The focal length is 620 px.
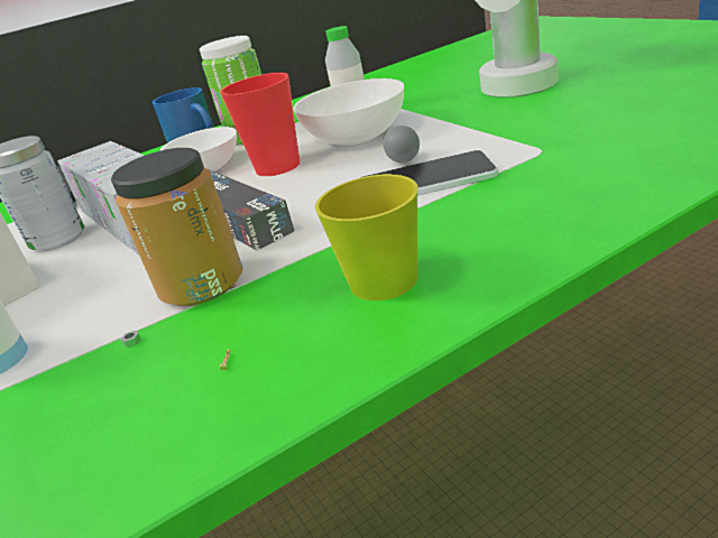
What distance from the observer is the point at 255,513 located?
45.67 inches

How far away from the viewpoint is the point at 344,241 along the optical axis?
452 mm

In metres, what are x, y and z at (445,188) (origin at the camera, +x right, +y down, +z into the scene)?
(0.090, -0.082, 0.633)

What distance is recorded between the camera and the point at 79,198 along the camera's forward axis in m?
0.769

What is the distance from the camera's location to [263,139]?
74.0 centimetres

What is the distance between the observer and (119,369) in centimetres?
47.4

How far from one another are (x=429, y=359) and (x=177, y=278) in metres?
0.228

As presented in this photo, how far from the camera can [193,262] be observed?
0.508 metres

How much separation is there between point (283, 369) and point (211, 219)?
152 millimetres

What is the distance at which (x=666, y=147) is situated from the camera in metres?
0.616

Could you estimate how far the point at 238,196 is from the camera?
0.633 meters

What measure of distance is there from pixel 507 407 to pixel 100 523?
3.379 ft

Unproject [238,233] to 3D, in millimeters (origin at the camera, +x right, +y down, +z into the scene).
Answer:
(-120, -35, 615)

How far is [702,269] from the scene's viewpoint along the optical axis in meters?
1.524

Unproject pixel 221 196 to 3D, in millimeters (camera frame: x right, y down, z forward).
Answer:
(-143, -75, 642)

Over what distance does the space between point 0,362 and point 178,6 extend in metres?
0.800
